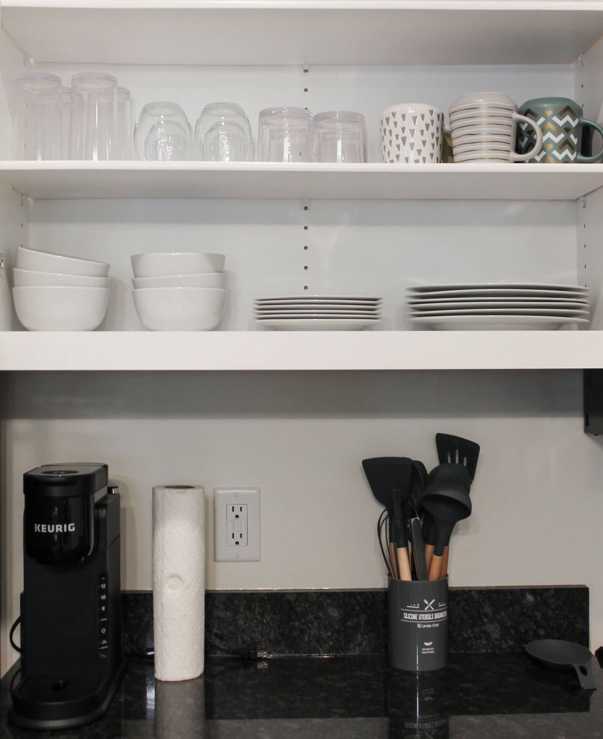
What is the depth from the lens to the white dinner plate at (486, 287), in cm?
109.7
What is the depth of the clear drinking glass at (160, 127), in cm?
118.1
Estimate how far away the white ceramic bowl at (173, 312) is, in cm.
111.2
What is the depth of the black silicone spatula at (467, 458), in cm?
132.3
